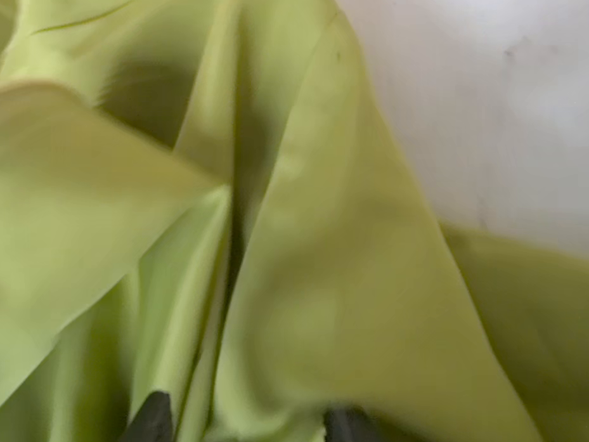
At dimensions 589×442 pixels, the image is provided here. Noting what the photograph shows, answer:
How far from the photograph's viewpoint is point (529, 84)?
0.124 m

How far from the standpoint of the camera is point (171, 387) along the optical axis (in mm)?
105

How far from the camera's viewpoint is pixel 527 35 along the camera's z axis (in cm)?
12.4

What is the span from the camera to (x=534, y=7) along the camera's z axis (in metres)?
0.123

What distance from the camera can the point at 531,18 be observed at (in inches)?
4.86

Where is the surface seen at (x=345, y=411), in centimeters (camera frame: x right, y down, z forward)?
(0.9, 3.4, 8.9)

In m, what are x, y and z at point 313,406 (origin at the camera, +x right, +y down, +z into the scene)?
(0.003, 0.035, 0.094)

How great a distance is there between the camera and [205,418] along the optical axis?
0.105m

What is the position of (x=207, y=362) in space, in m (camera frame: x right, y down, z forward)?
(-0.022, 0.032, 0.107)

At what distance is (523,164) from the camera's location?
0.126 metres

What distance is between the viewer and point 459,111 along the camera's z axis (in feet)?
0.437

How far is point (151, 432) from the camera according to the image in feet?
0.266
